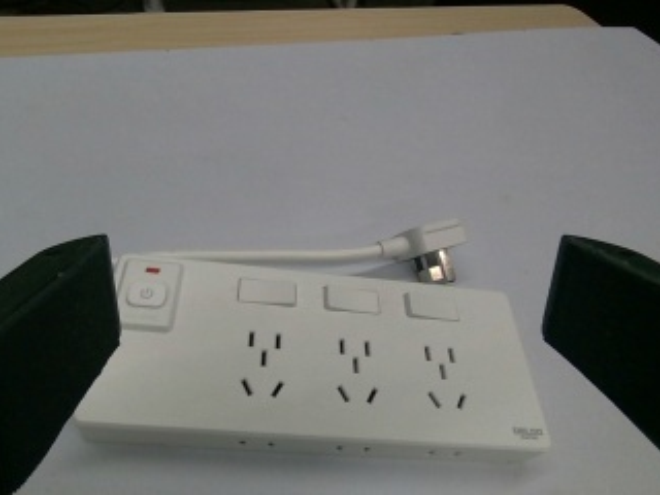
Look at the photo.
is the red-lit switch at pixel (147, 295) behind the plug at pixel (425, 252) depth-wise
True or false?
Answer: False
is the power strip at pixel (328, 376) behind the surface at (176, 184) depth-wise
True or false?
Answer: False
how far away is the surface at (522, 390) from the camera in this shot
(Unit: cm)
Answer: 22.6 cm
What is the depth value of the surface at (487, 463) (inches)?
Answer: 8.9 in
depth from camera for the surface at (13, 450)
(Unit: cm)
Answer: 6.0 cm
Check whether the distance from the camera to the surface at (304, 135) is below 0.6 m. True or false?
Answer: True
